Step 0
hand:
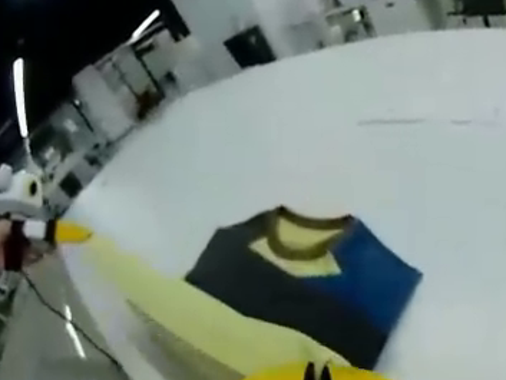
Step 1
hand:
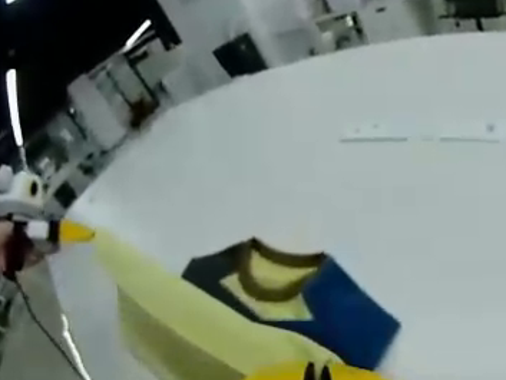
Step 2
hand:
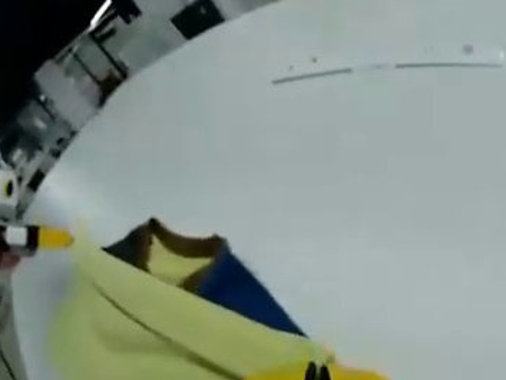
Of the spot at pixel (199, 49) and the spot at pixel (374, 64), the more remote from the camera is the spot at pixel (199, 49).
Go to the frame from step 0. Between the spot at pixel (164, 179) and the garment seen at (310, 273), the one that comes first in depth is the garment seen at (310, 273).
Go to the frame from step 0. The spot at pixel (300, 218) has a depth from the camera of 41.0 centimeters.
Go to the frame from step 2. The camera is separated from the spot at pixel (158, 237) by 30.1 centimeters.
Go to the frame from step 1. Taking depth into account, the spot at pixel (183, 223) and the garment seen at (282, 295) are 33.5 centimeters apart.
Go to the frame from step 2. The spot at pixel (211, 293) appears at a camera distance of 20.6 centimeters.
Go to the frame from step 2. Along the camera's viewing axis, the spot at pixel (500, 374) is 8.4 centimeters out.
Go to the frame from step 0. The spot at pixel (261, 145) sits 67.8 centimeters from the camera.
